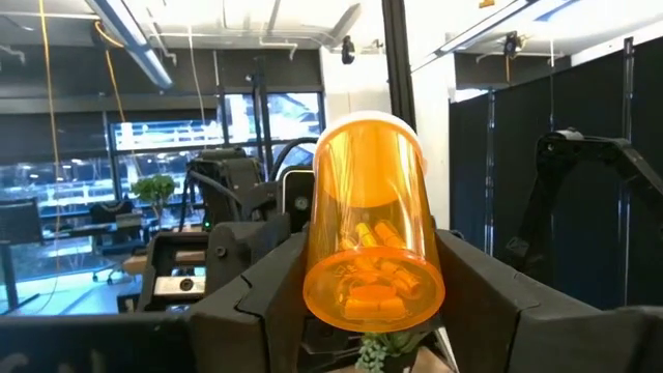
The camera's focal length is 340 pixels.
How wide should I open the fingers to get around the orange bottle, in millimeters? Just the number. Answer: 35
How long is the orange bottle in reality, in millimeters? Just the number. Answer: 70
